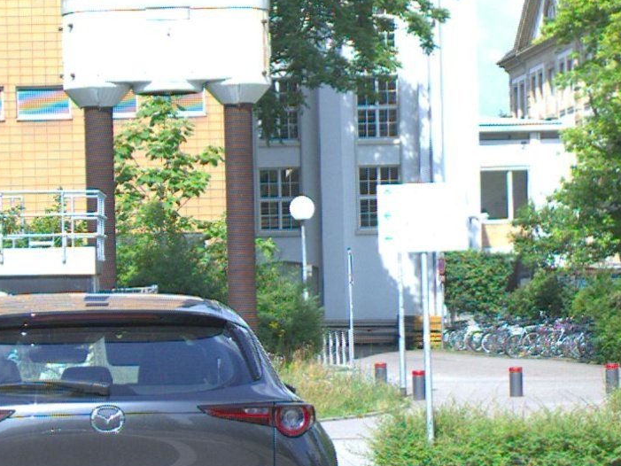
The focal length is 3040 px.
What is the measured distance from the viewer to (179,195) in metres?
61.7

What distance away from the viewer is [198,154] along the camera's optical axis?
62.1m

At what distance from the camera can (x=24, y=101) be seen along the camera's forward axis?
240ft

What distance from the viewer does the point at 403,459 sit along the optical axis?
1350 inches

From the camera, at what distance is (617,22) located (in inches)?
2892

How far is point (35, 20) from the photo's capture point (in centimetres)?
7325

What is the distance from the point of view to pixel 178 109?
61.2 meters

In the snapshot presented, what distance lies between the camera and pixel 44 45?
73202 millimetres

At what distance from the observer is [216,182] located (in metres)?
60.5

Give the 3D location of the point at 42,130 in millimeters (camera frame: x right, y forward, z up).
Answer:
(-6466, 73143, 2466)
